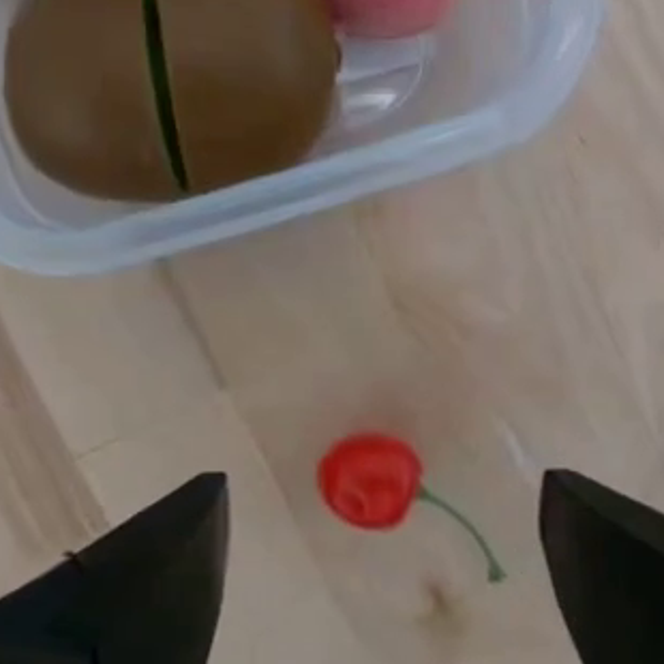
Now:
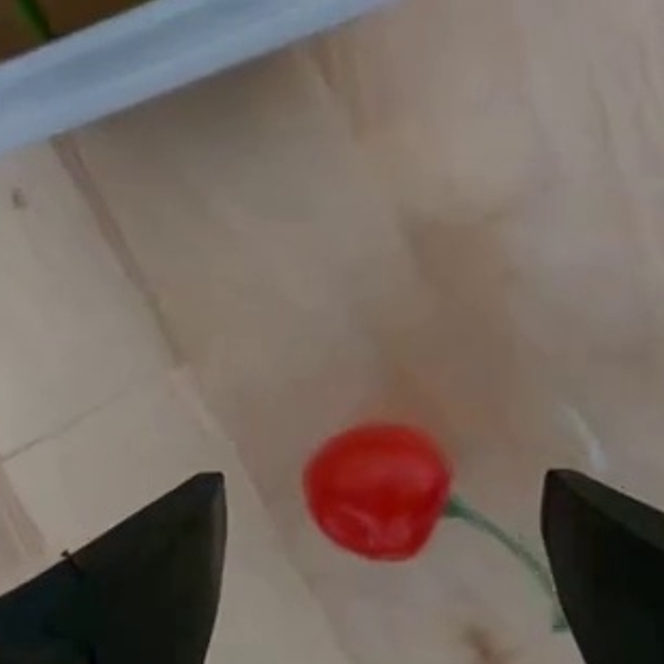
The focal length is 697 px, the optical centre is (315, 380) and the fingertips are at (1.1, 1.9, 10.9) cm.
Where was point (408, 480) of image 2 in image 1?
[393, 471]
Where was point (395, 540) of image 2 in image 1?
[380, 515]
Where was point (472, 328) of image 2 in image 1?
[437, 368]
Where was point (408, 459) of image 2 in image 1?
[393, 455]
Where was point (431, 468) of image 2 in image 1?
[409, 462]
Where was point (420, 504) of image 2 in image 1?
[400, 489]
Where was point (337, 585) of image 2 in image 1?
[335, 548]
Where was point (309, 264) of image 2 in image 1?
[324, 323]
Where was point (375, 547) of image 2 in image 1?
[367, 519]
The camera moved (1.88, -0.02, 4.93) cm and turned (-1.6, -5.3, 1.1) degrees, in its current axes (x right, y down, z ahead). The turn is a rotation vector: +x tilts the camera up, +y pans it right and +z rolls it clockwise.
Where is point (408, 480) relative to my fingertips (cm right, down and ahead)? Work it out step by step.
In image 1: (393, 471)
Lens distortion: small
Without the rotation = (393, 471) rotated by (1.6, 5.3, -1.1) degrees = (460, 450)
Disparity in x = 460 − 408 = 52 px
Pixels from centre = 460 − 315 = 145 px
Depth = (focal length × move right − pixels from centre × move ahead) / disparity = (697 × 1.88 − 145 × 4.93) / 52 = (1310.36 − 714.85) / 52 = 595.51 / 52 = 11.5 cm
Right of the camera = (x − centre x) × depth / focal length = (408 − 315) × 11.5 / 697 = 1.5 cm
Down from the camera = (y − centre y) × depth / focal length = (480 − 380) × 11.5 / 697 = 1.6 cm
Offset = (right, down, depth) − fingertips = (1.5, 1.6, 11.5) − (1.1, 1.9, 10.9) = (0.4, -0.3, 0.6) cm
Is that point where the fingertips would close? maybe
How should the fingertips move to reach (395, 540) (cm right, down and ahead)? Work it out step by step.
In image 1: (380, 515)
Lens distortion: small
Without the rotation = (380, 515) rotated by (1.6, 5.3, -1.1) degrees = (448, 495)
Disparity in x = 448 − 395 = 53 px
Pixels from centre = 448 − 315 = 133 px
Depth = (focal length × move right − pixels from centre × move ahead) / disparity = (697 × 1.88 − 133 × 4.93) / 53 = (1310.36 − 655.69) / 53 = 654.67 / 53 = 12.4 cm
Right of the camera = (x − centre x) × depth / focal length = (395 − 315) × 12.4 / 697 = 1.4 cm
Down from the camera = (y − centre y) × depth / focal length = (540 − 380) × 12.4 / 697 = 2.8 cm
Offset = (right, down, depth) − fingertips = (1.4, 2.8, 12.4) − (1.1, 1.9, 10.9) = (0.3, 0.9, 1.5) cm
Is that point where the fingertips would close? maybe
